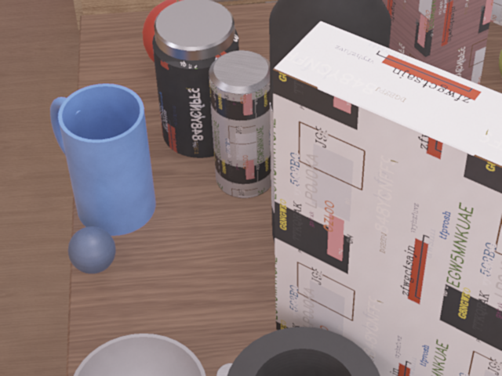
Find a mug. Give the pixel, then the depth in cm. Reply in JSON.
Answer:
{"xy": [107, 164], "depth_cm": 92.0}

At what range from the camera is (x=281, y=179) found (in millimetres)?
779

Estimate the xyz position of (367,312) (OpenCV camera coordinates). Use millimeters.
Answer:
(85, 90, 821)

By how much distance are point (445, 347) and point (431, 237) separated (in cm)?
10.7

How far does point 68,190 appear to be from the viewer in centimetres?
204.4

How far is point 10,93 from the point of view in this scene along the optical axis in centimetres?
222.5

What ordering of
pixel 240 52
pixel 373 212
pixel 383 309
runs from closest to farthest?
pixel 373 212 < pixel 383 309 < pixel 240 52

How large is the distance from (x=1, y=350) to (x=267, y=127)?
3.273 feet

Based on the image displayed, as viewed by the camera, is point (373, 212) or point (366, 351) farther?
point (366, 351)

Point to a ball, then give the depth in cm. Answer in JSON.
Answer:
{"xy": [92, 250], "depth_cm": 92.9}

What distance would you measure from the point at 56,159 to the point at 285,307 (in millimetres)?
1284

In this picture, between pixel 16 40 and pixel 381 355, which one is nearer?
pixel 381 355

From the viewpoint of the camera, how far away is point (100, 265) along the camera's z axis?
93.5cm

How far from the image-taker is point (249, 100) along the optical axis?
3.021 ft

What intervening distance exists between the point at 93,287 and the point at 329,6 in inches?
12.96

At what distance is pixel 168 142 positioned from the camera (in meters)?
1.046

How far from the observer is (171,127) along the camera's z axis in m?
1.024

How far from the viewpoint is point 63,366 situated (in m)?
1.785

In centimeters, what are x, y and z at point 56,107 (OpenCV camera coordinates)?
(-16.7, -6.9, 96.8)
